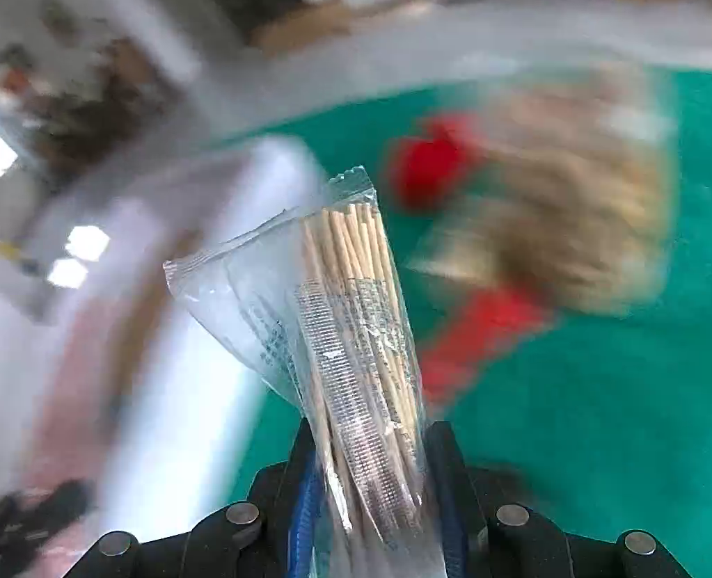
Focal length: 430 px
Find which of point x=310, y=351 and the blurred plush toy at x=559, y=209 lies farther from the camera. The blurred plush toy at x=559, y=209
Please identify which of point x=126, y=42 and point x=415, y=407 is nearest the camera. Point x=415, y=407
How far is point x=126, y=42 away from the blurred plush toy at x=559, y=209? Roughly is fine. 15 feet
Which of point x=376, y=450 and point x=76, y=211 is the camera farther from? Point x=76, y=211
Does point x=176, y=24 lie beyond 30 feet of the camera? No
